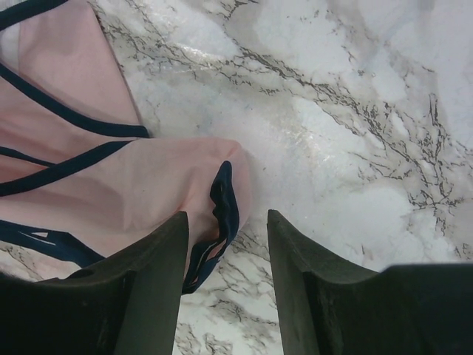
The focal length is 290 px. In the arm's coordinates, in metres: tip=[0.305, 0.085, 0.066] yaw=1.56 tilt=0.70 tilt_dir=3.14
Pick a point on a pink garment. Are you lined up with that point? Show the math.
Pink garment: at (99, 183)
Going straight down, the gripper lands at: (229, 202)
Gap right in the image ≈ -0.084 m
Gap up in the image ≈ 0.012 m
Image right, in the arm's axes = (cos(yaw), sin(yaw)) = (cos(1.56), sin(1.56)) = (0.011, 1.000)
Image up, in the arm's axes = (-sin(yaw), cos(yaw)) = (-1.000, 0.011)
Move = gap right × image right + gap up × image up = -0.084 × (0.011, 1.000) + 0.012 × (-1.000, 0.011) = (-0.013, -0.084) m
Goal = tip + move = (0.305, 0.085) + (-0.013, -0.084) = (0.292, 0.001) m
Length of the move = √((-0.013)² + (-0.084)²) = 0.085 m
Lined up (within 0.02 m)? 0.085 ≥ 0.02, so no
